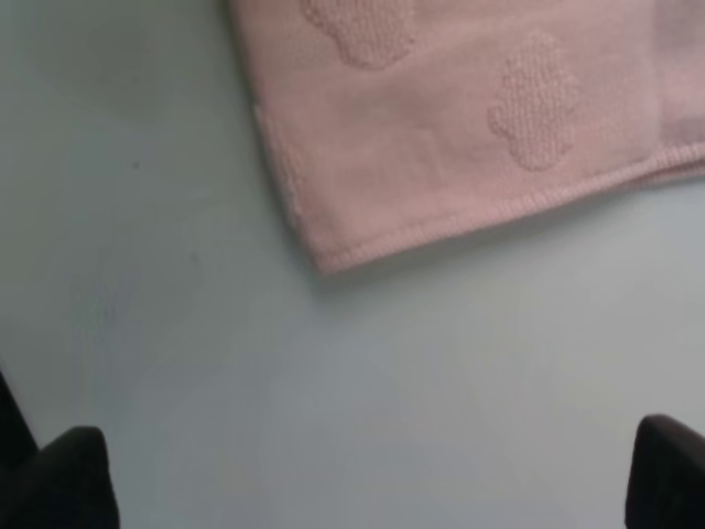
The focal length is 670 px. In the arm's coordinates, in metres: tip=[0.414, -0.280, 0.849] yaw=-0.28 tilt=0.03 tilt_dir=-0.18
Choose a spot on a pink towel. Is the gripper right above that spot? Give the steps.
Pink towel: at (422, 121)
Going straight down, the gripper lands at: (345, 258)
Offset right in the image ≈ 0.021 m
Offset up in the image ≈ 0.039 m
Image right, in the arm's axes = (cos(yaw), sin(yaw)) = (cos(-0.28), sin(-0.28)) = (0.961, -0.276)
Image up, in the arm's axes = (-sin(yaw), cos(yaw)) = (0.276, 0.961)
Move = offset right * image right + offset up * image up = 0.021 * (0.961, -0.276) + 0.039 * (0.276, 0.961) = (0.031, 0.032) m
Goal = tip + move = (0.414, -0.280) + (0.031, 0.032) = (0.445, -0.248) m
Length of the move = sqrt(0.031^2 + 0.032^2) = 0.045 m
Lined up (within 0.02 m)? 0.045 >= 0.02, so no
